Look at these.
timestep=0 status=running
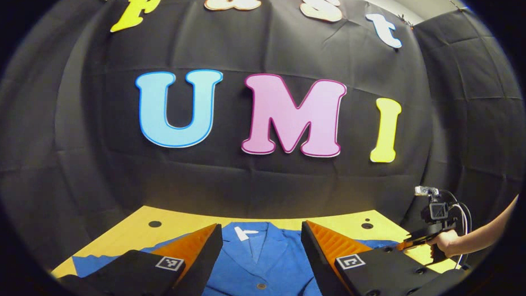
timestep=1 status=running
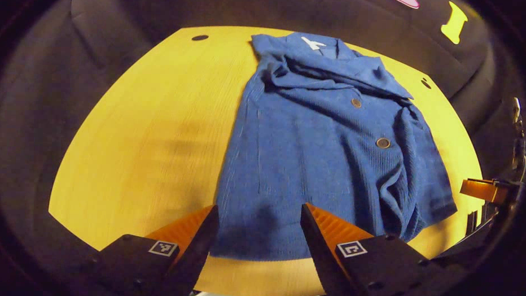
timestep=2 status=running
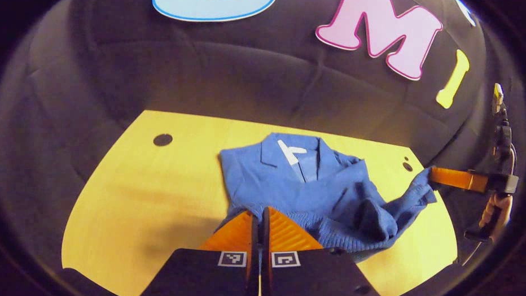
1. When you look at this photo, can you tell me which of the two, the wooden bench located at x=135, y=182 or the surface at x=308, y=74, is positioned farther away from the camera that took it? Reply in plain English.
Between the wooden bench located at x=135, y=182 and the surface at x=308, y=74, the one lying at greater depth is the surface at x=308, y=74.
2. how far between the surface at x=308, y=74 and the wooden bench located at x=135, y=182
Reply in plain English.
The straight-line distance between the surface at x=308, y=74 and the wooden bench located at x=135, y=182 is 51.4 centimeters.
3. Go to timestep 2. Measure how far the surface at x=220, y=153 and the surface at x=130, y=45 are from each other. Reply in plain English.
The surface at x=220, y=153 and the surface at x=130, y=45 are 40.2 centimeters apart.
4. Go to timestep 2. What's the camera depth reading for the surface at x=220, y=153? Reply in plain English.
The surface at x=220, y=153 has a depth from the camera of 42.1 centimeters.
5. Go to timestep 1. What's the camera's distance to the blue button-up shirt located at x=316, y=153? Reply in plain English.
The distance between the camera and the blue button-up shirt located at x=316, y=153 comes out to 24.1 centimeters.
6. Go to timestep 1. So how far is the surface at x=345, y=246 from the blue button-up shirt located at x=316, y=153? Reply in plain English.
Taking depth into account, the surface at x=345, y=246 and the blue button-up shirt located at x=316, y=153 are 17.9 centimeters apart.
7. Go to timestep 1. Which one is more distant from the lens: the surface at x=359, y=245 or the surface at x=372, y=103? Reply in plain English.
Out of the surface at x=359, y=245 and the surface at x=372, y=103, the one further from the camera is the surface at x=372, y=103.
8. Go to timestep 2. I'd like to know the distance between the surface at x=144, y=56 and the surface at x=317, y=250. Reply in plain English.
The 3D distance between the surface at x=144, y=56 and the surface at x=317, y=250 comes to 51.5 centimeters.
